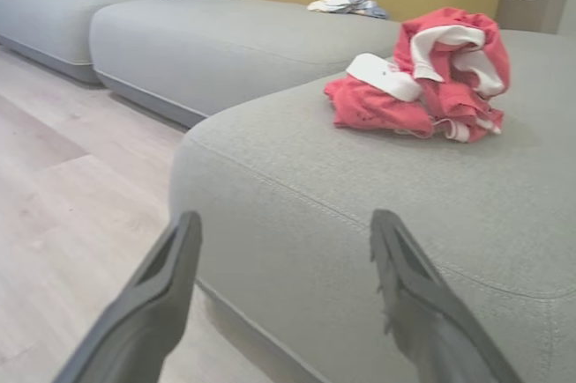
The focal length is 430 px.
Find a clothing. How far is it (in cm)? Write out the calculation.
Position in the image: (433, 80)
Edge pixels: (351, 62), (510, 81)
Apparent span = √((510 − 351)² + (81 − 62)²) = 160 px
Real span ≈ 18.8 cm
Distance from the camera = focal length × real span / apparent span = 430 × 18.8 / 160 = 50.5 cm
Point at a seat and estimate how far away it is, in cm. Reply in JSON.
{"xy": [531, 202], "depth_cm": 41.8}
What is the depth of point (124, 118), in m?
1.525
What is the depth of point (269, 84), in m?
1.048
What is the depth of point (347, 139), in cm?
51.9
